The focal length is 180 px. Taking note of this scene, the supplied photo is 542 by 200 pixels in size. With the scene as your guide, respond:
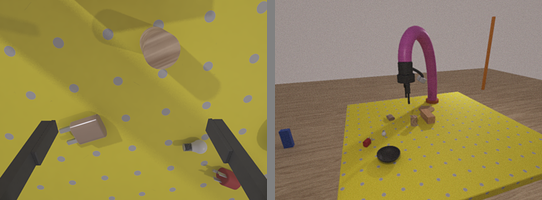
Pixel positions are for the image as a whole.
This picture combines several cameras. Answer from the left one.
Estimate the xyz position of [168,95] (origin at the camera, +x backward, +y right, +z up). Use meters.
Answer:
(-0.241, 0.047, 0.005)

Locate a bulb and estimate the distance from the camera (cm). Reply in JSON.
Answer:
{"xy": [196, 146], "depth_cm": 26.5}

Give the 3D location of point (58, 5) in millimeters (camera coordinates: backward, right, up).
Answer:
(-186, -78, 98)

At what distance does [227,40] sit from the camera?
21.0 centimetres

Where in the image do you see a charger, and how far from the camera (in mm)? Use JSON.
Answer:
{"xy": [86, 130], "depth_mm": 238}

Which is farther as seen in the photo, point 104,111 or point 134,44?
point 104,111

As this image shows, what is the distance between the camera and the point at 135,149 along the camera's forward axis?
0.926 feet

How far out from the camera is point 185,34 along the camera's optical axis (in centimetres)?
20.5

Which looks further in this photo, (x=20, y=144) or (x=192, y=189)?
(x=192, y=189)

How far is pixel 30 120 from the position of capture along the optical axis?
0.25 m

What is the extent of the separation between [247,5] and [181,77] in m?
0.10

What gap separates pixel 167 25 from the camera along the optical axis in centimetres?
20.0

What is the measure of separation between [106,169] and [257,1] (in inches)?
11.94

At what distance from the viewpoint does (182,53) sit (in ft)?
0.71

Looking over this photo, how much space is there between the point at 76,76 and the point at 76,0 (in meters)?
0.08

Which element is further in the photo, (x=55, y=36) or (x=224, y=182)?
(x=224, y=182)

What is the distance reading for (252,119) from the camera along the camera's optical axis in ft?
0.87

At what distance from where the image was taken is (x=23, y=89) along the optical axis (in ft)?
0.74

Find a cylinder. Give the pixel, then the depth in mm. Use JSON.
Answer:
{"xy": [159, 48], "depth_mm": 163}

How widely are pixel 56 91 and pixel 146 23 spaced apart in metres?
0.14
